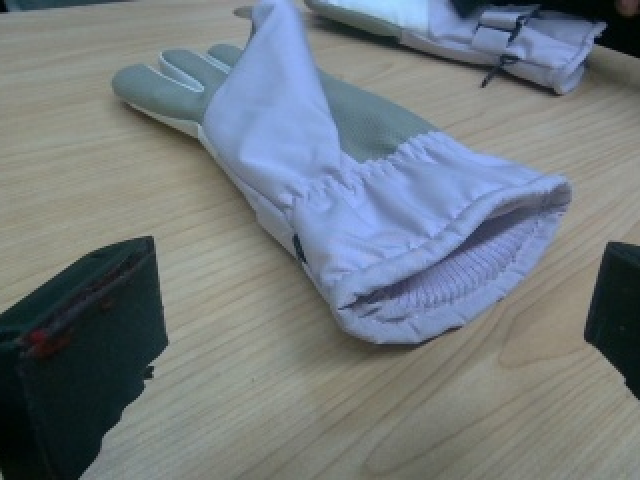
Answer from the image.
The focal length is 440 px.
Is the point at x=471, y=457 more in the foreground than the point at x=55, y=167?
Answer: yes
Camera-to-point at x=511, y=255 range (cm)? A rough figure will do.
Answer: Maybe 17 cm.
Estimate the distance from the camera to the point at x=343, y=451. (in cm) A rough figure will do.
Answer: I'd estimate 12 cm.
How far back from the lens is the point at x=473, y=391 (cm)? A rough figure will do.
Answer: Depth: 14 cm.
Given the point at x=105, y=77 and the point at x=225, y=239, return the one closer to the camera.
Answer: The point at x=225, y=239, I think.
